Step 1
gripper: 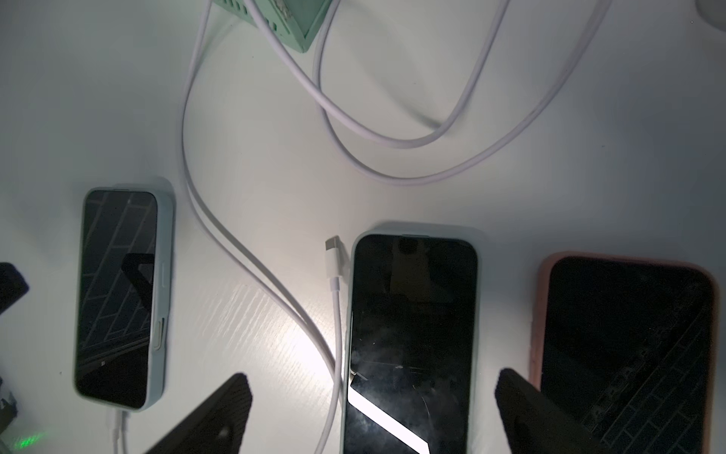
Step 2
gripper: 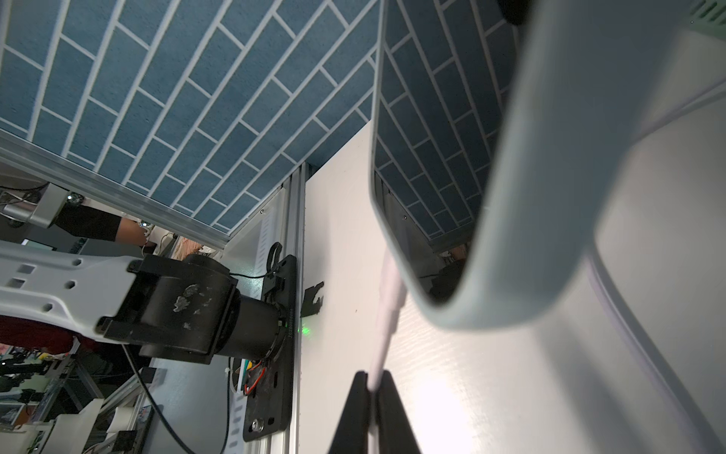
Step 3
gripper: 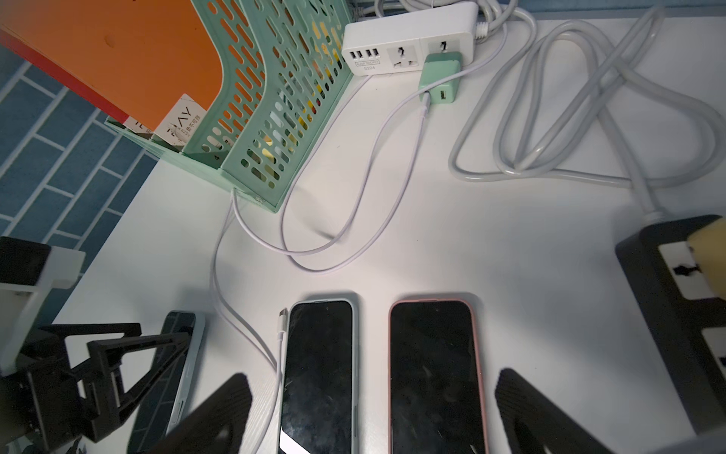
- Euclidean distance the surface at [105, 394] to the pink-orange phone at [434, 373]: 24.7 cm.
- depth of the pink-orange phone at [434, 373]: 20.9 cm.
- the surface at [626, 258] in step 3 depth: 19.0 cm.
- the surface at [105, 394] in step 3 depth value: 18.5 cm.
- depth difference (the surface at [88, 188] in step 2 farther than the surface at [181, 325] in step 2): 23.3 cm.
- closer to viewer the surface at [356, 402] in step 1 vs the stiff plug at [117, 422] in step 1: The surface at [356, 402] in step 1.
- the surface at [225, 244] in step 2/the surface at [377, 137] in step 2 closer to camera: The surface at [377, 137] in step 2.
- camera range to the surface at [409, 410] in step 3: 20.6 cm.
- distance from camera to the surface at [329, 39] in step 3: 32.5 cm.
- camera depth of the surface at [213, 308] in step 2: 23.8 cm.
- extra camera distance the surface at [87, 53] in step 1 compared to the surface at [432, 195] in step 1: 5.6 cm.
